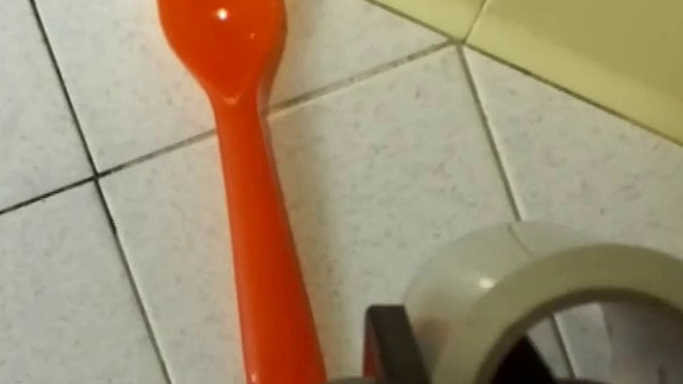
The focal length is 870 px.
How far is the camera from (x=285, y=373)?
0.236 meters

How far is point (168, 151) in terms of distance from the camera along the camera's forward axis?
0.247 m

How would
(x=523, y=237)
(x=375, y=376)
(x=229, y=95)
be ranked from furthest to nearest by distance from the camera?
(x=229, y=95), (x=523, y=237), (x=375, y=376)

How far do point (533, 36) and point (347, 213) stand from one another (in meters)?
0.068

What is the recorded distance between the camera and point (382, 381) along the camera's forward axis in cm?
13.9

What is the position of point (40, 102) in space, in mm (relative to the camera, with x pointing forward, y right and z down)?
(247, -87, -26)

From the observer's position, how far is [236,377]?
24.5cm

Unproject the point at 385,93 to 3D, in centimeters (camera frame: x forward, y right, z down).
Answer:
(24.5, 1.2, -2.7)

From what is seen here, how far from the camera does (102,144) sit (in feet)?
0.810

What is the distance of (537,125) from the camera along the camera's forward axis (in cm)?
24.4

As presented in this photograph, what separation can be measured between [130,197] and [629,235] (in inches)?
5.47

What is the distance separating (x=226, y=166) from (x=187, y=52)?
0.105 feet

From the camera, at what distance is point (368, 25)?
0.245 meters

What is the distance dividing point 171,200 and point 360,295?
6.0 cm

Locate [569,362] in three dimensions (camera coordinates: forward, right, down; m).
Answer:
(0.244, 0.063, 0.048)

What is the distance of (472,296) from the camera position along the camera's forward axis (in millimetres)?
156

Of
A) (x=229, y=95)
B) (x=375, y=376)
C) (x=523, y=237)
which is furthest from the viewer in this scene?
(x=229, y=95)

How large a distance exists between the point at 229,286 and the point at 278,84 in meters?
0.058

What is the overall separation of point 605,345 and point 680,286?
91mm

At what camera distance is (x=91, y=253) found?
247 millimetres

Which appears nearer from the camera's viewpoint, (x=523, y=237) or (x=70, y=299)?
(x=523, y=237)

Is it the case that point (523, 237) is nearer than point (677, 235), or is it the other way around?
point (523, 237)
